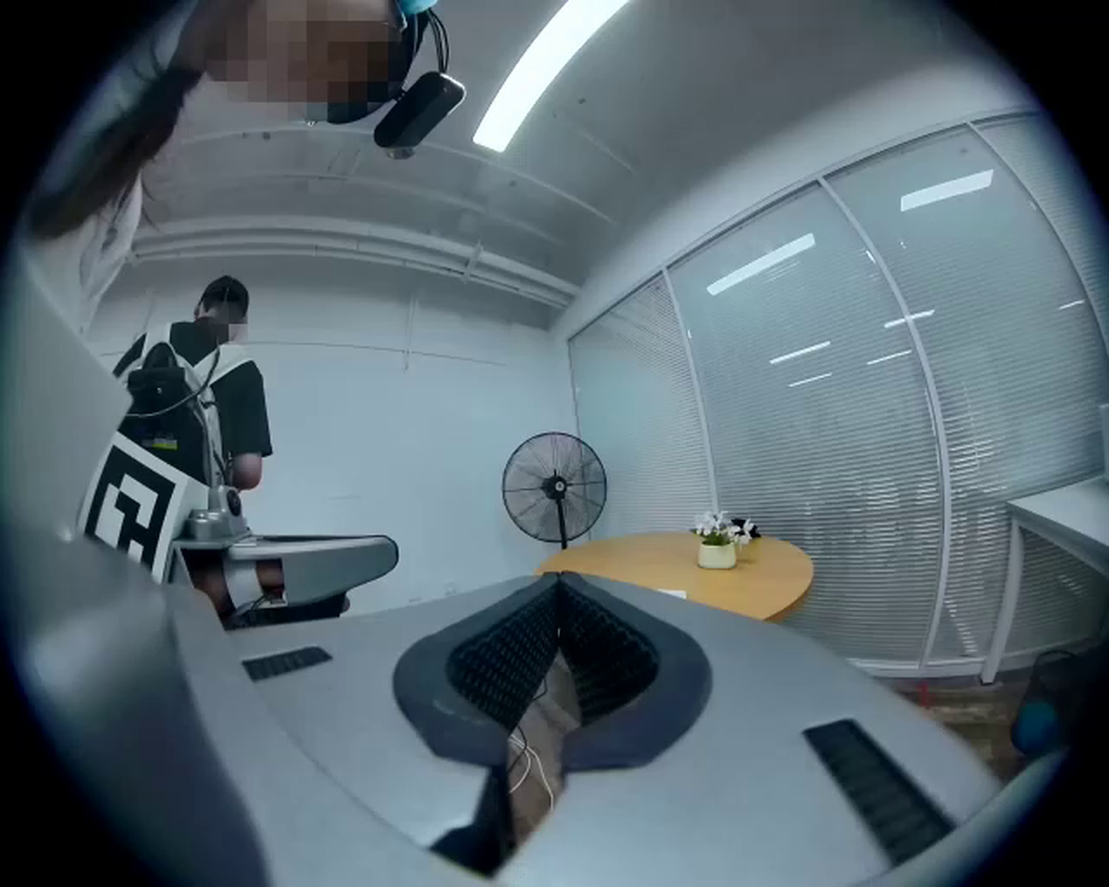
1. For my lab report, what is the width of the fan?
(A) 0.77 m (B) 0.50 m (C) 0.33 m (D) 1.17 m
A
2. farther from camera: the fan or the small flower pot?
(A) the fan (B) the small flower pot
A
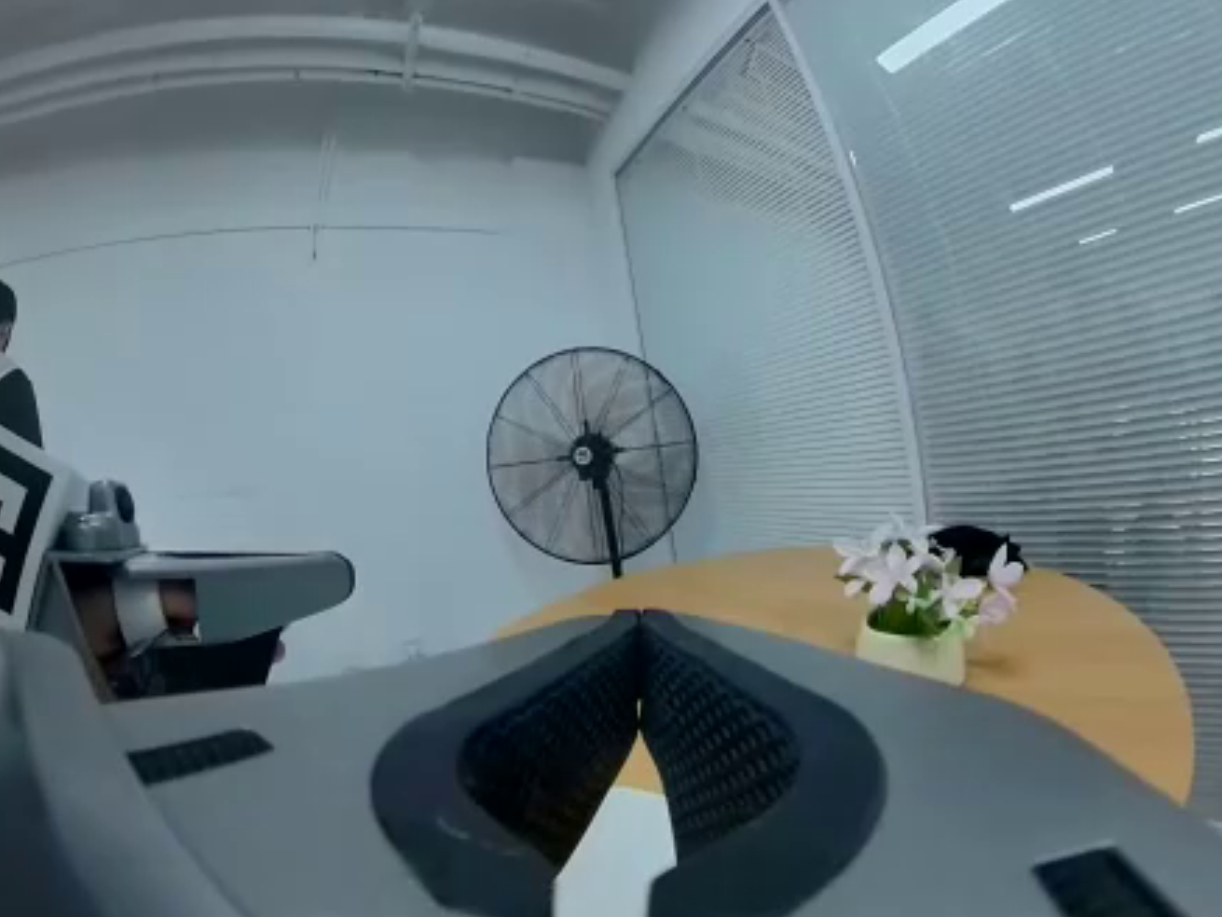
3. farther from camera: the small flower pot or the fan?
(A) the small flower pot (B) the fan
B
